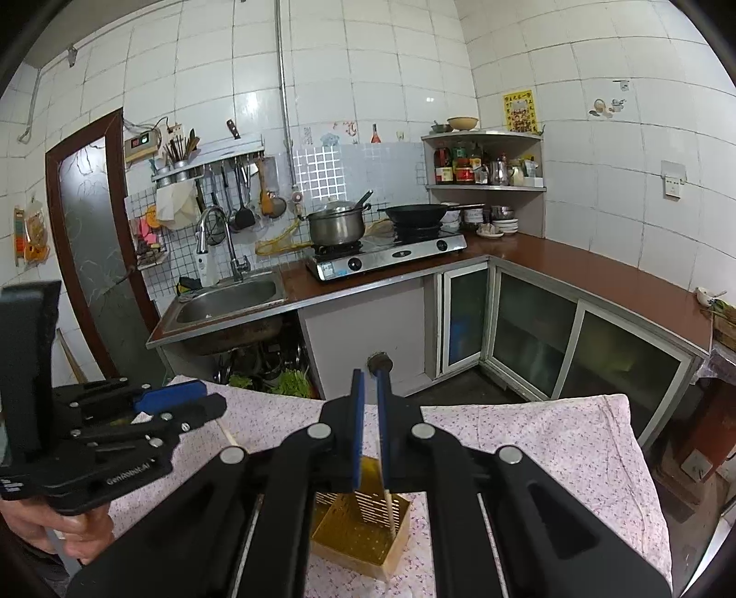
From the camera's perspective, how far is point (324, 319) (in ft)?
3.664

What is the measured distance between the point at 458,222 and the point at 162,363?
210.7 centimetres

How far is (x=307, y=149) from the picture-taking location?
4.374ft

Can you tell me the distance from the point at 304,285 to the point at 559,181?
1524 mm

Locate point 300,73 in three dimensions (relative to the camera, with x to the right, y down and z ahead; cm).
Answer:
(-37.4, -125.7, 114.4)

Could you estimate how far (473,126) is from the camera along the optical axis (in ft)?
4.313

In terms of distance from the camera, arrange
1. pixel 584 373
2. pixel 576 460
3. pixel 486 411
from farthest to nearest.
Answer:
pixel 584 373 → pixel 486 411 → pixel 576 460

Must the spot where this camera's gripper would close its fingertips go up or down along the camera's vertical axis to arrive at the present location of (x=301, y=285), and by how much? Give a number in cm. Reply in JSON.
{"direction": "up", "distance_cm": 10.7}

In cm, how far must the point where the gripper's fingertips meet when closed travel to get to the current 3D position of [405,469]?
6.2

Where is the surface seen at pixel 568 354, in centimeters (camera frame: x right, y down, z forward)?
(82.4, 21.3, 94.7)

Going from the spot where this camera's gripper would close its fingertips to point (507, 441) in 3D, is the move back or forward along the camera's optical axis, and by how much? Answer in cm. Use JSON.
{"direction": "forward", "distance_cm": 26.0}

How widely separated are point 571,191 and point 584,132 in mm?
370

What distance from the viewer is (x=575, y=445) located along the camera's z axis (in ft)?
1.109

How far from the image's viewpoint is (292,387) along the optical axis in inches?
47.34

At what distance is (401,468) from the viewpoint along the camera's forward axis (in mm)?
69

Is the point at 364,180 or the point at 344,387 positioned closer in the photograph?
the point at 344,387

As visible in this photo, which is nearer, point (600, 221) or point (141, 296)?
point (600, 221)

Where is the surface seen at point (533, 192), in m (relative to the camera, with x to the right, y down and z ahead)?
(1.034, -0.691, 1.468)

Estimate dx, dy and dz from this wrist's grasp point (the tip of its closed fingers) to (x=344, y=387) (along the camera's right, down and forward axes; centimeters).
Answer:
(-11.6, 36.2, 116.3)

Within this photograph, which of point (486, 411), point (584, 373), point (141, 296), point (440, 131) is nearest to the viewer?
point (486, 411)

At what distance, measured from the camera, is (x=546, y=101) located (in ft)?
3.600

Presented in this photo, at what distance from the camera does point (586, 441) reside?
1.100ft

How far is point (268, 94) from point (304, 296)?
1132 mm

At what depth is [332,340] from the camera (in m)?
1.173

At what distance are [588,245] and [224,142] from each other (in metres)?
2.043

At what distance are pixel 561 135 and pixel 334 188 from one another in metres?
1.369

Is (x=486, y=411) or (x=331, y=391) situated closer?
(x=486, y=411)
